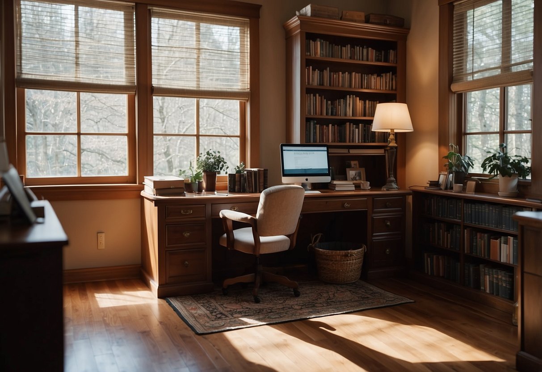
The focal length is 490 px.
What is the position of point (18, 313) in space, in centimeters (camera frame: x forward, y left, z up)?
(165, 84, -43)

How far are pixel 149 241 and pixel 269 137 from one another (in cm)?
149

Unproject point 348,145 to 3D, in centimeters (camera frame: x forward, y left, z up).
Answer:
(479, -75, 39)

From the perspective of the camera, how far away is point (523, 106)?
3713 millimetres

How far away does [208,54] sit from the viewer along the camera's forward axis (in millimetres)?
4414

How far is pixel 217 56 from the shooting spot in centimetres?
445

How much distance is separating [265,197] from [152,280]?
4.04 ft

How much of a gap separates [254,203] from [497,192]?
191cm

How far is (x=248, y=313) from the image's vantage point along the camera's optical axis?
3.40 metres

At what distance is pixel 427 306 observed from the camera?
3.60m

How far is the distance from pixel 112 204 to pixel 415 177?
9.23 feet

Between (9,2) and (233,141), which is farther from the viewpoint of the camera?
(233,141)

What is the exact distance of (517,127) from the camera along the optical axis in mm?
3768

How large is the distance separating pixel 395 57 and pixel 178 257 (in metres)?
2.85

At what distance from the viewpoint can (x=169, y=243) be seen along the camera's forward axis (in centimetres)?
375

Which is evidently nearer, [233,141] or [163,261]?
[163,261]

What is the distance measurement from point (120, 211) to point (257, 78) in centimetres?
171

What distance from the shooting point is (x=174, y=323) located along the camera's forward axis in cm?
320

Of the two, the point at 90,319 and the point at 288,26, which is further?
the point at 288,26

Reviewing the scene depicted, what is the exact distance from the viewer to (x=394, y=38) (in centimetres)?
477

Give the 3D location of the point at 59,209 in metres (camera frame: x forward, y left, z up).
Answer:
(4.04, 1.74, -0.19)
